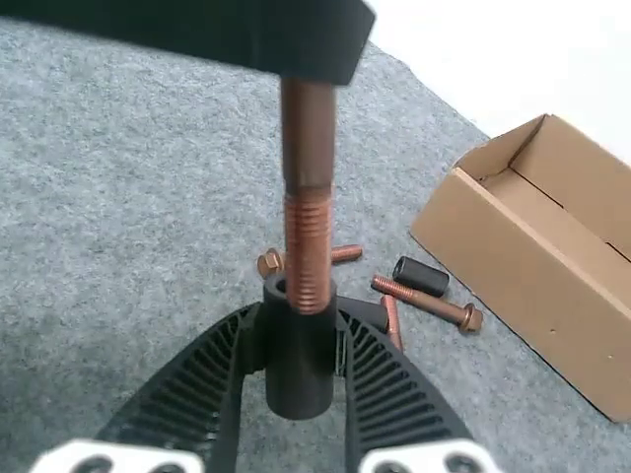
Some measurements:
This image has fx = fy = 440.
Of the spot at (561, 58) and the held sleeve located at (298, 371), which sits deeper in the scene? Probably the spot at (561, 58).
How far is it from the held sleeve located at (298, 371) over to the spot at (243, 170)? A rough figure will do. approx 9 inches
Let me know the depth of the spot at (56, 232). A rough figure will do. Somewhere near 10 inches.
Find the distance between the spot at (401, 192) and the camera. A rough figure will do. 15 inches, roughly.
